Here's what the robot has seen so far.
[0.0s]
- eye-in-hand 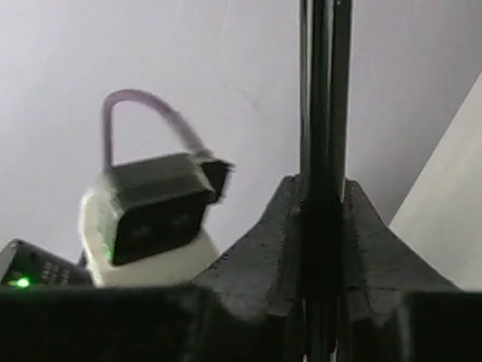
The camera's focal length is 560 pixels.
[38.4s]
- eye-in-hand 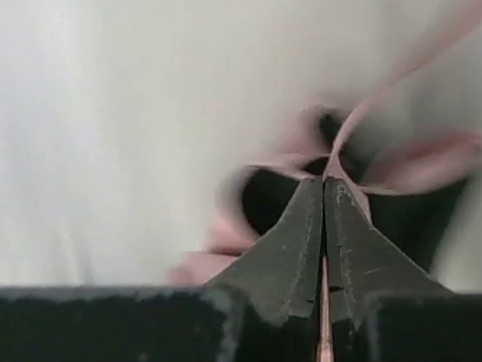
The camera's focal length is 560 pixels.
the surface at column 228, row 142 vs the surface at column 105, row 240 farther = surface at column 105, row 240
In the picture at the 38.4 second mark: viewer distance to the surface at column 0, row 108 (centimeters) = 63
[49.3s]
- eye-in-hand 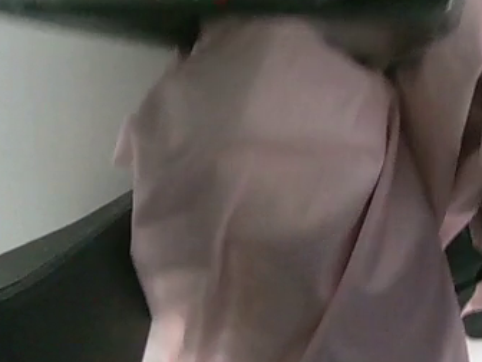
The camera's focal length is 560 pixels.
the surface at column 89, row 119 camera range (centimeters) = 15
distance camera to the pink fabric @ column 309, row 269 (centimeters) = 11
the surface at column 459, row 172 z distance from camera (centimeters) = 13
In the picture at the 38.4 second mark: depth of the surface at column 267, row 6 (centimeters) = 28
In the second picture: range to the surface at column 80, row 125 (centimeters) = 48
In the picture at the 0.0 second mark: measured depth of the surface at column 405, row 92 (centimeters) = 67
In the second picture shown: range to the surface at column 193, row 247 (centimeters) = 38
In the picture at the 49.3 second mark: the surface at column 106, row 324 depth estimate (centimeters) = 11
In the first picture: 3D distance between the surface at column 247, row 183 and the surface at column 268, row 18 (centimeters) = 21
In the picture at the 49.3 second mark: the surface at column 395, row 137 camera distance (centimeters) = 12
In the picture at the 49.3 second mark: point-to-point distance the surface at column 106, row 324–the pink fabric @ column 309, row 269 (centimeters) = 4
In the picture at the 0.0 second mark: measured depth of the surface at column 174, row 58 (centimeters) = 64
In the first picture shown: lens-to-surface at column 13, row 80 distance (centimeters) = 64
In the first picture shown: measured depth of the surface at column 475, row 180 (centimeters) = 55
